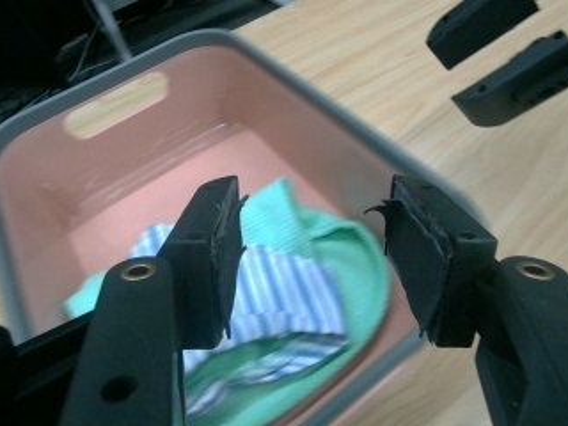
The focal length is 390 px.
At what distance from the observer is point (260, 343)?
20.1cm

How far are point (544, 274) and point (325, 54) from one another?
380mm

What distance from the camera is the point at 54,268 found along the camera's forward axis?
0.778 feet

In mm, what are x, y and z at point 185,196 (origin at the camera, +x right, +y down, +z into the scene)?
(-79, -14, 310)

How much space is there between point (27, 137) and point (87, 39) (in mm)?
1824

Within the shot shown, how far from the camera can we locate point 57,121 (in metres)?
0.273

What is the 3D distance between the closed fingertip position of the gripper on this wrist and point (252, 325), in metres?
0.104

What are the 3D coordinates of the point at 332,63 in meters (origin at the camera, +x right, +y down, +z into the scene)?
(0.050, -0.154, 0.394)

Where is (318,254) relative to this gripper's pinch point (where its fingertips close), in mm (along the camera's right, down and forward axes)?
(11, 20, 136)

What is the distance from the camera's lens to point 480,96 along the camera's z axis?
0.469ft

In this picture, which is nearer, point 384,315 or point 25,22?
point 384,315

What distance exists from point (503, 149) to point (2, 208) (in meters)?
0.347

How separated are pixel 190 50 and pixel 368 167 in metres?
0.174

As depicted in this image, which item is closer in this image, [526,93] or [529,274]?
[529,274]

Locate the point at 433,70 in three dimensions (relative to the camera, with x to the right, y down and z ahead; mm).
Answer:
(143, -137, 365)

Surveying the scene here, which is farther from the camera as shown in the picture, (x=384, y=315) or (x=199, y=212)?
(x=384, y=315)

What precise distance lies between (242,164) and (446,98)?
190mm

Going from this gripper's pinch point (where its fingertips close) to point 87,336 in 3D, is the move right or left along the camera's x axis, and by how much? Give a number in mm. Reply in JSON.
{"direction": "left", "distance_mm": 41}

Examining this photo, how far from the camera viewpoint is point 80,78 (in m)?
1.631

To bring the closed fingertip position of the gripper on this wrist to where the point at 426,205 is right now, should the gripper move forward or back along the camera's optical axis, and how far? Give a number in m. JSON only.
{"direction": "back", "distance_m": 0.025}

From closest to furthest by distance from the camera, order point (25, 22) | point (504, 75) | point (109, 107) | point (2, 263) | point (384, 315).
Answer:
point (504, 75)
point (2, 263)
point (384, 315)
point (109, 107)
point (25, 22)

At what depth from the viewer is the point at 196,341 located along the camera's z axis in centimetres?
8.4

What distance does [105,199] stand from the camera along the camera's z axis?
31.8 centimetres

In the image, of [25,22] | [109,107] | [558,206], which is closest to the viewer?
[558,206]

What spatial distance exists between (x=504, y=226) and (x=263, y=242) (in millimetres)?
164

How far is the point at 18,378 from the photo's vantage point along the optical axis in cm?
6.1

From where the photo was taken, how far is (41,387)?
0.061 metres
